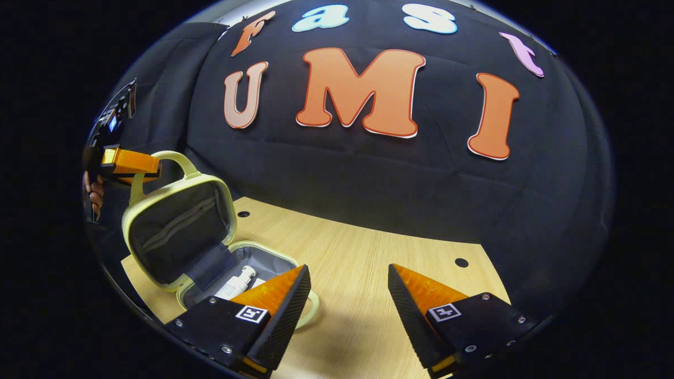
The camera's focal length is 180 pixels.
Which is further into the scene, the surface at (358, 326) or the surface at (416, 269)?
surface at (416, 269)
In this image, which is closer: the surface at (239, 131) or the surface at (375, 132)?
surface at (375, 132)
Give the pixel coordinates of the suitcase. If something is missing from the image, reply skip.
(254, 258)
